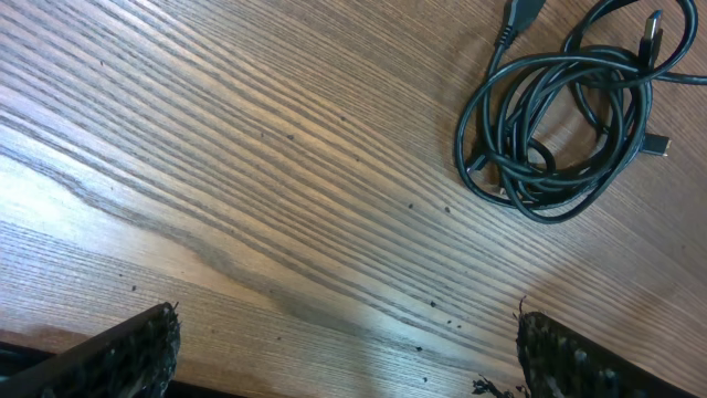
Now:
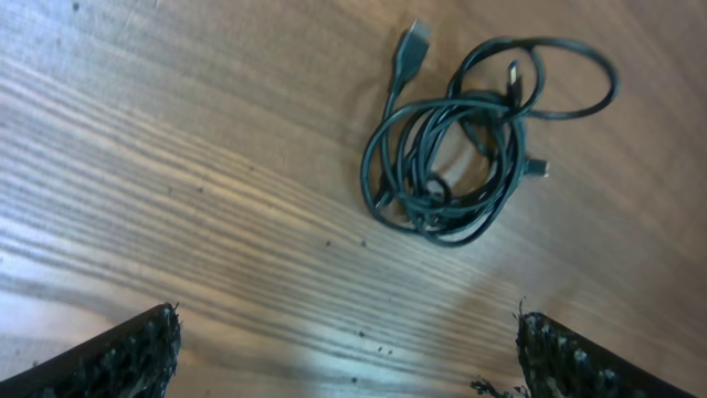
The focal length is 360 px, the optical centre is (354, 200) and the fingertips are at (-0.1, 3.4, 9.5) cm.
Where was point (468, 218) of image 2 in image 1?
[565, 195]
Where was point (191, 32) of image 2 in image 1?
out of view
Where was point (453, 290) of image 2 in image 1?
[534, 271]
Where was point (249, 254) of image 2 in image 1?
[331, 208]
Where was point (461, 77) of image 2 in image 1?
[582, 31]
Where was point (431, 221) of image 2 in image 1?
[524, 192]
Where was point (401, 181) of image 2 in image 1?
[500, 144]
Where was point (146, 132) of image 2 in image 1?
[245, 72]
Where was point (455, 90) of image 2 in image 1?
[572, 45]
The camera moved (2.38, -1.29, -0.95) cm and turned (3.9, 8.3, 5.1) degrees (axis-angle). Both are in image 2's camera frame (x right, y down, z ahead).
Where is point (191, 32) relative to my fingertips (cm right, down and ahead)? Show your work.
Match in image 1: out of view, so can't triangulate
Depth ~ 20.6 cm
Right of the camera = (x - centre x) * depth / focal length = (191 - 354) * 20.6 / 360 = -9.3 cm
Down from the camera = (y - centre y) * depth / focal length = (32 - 200) * 20.6 / 360 = -9.6 cm
From the fingertips = (right, down, depth) - fingertips = (-9.3, -9.6, 20.6) - (-0.1, 3.4, 9.5) = (-9.2, -13.0, 11.1) cm
Between the fingers? no
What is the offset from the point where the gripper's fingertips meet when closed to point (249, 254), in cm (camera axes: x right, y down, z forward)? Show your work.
Match in image 1: (331, 208)
Lens distortion: small
With the camera's turn undone = (331, 208) rotated by (-3.9, -8.3, -5.1) degrees = (280, 237)
Shift in x = 280 - 249 = 31 px
Pixels from centre = 280 - 354 = -74 px
Depth = (focal length * move right - pixels from centre * move ahead) / shift = (360 * 2.38 - (-74) * (-0.95)) / 31 = (856.8 - 70.3) / 31 = 786.5 / 31 = 25.4 cm
Right of the camera = (x - centre x) * depth / focal length = (249 - 354) * 25.4 / 360 = -7.4 cm
Down from the camera = (y - centre y) * depth / focal length = (254 - 200) * 25.4 / 360 = 3.8 cm
From the fingertips = (right, down, depth) - fingertips = (-7.4, 3.8, 25.4) - (-0.1, 3.4, 9.5) = (-7.3, 0.4, 15.9) cm
Between the fingers? no
